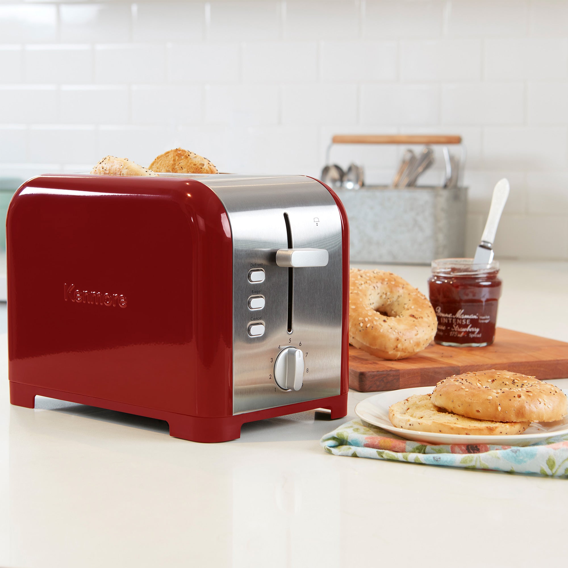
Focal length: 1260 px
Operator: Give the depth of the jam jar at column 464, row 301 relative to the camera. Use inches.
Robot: 51.1 in.
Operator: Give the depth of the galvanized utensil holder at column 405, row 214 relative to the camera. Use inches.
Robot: 80.6 in.
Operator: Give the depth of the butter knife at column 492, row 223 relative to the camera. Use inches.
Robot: 52.3 in.
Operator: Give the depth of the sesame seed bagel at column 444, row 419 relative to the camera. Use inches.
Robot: 38.7 in.
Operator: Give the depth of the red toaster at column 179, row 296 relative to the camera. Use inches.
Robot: 39.4 in.
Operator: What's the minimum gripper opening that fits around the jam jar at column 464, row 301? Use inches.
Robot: 2.7 in or so.
